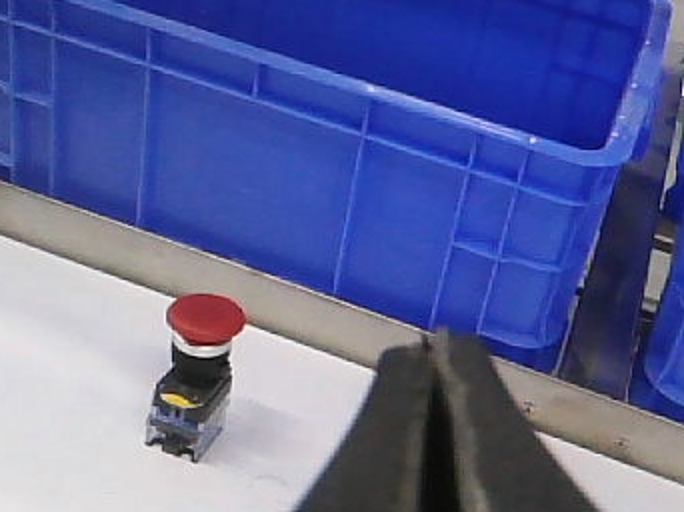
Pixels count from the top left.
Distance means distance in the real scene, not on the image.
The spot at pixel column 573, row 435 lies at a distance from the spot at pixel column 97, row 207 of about 34 cm.
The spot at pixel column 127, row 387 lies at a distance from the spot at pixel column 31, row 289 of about 11 cm.
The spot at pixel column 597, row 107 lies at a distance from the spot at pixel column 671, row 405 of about 31 cm.
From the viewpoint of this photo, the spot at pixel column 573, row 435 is 60 cm away.
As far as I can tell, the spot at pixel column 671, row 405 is 58 cm from the camera.
